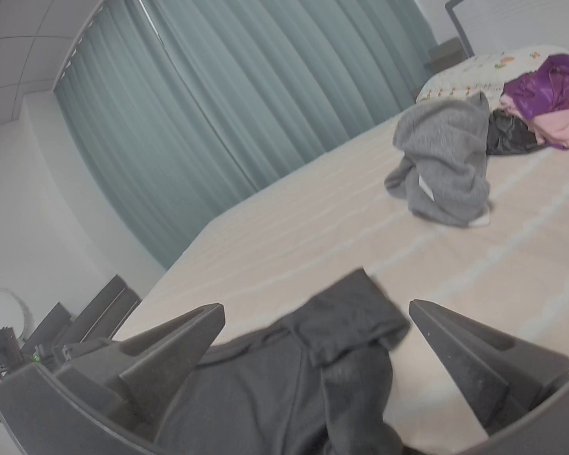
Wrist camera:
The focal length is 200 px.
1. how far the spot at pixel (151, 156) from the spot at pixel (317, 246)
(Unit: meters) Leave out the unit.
1.84
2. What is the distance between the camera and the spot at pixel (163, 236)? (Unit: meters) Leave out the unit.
2.01
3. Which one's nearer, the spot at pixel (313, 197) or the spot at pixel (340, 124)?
spot at pixel (313, 197)
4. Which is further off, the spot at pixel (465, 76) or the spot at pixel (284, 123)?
spot at pixel (284, 123)
